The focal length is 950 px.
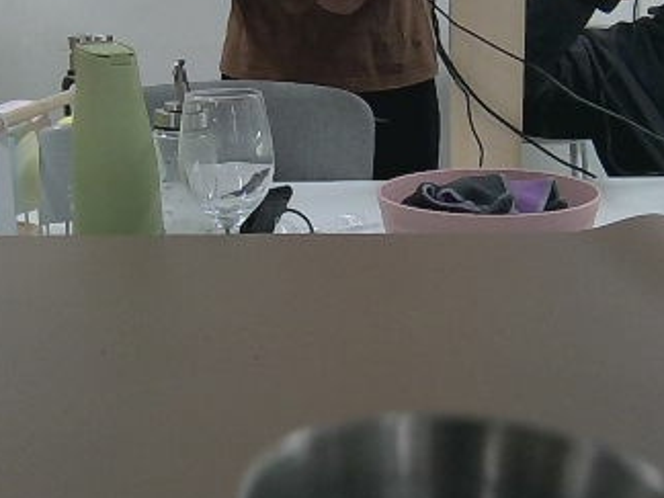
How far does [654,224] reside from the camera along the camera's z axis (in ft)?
2.168

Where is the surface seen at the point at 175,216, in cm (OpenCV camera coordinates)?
(-12.9, -2.7, 78.6)

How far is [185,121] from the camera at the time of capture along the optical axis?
754 mm

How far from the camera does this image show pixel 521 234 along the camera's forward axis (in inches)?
26.43

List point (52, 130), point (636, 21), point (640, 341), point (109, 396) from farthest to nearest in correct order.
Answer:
point (636, 21)
point (52, 130)
point (640, 341)
point (109, 396)

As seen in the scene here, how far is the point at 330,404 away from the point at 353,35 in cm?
129.4

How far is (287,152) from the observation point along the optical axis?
4.677ft

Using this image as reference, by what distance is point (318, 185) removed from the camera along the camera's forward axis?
1370 millimetres

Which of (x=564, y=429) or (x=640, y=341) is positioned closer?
(x=564, y=429)

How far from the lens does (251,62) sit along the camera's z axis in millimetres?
1687

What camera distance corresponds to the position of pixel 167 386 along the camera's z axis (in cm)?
43.6

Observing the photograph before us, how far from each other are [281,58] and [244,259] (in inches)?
42.90

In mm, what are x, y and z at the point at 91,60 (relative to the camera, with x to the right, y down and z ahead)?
(-182, -142, 723)

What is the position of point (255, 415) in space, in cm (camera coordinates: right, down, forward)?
(-3.3, 7.1, 40.5)

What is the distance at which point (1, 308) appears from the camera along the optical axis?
546 mm

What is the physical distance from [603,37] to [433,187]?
3.357 feet

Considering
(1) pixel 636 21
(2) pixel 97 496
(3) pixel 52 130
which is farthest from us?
(1) pixel 636 21

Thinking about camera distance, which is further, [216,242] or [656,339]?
[216,242]

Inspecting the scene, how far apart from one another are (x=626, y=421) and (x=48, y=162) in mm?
588

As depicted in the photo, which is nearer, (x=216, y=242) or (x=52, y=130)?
(x=216, y=242)

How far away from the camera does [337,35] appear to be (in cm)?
163.2

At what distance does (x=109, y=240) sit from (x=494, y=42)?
71.0 cm

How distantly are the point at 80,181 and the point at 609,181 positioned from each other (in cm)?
82.9
